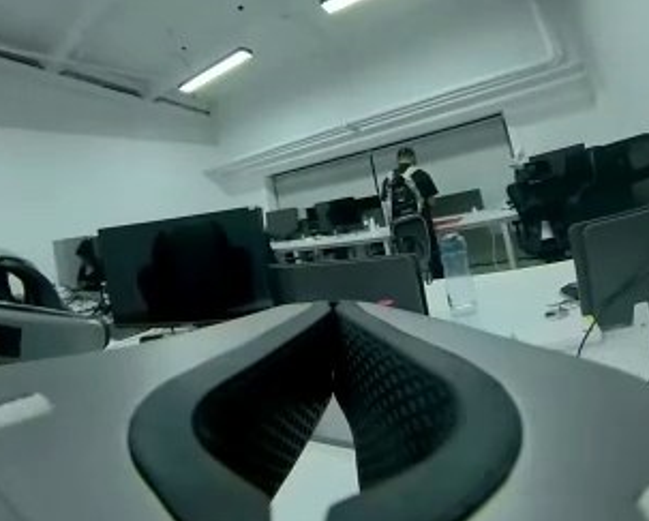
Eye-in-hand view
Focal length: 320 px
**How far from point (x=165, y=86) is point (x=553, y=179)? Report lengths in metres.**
4.882 metres

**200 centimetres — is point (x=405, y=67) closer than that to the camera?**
no

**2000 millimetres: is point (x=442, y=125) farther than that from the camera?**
yes

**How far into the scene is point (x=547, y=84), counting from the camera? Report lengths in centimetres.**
267.7 centimetres

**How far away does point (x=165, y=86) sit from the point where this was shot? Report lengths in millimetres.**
3912 millimetres

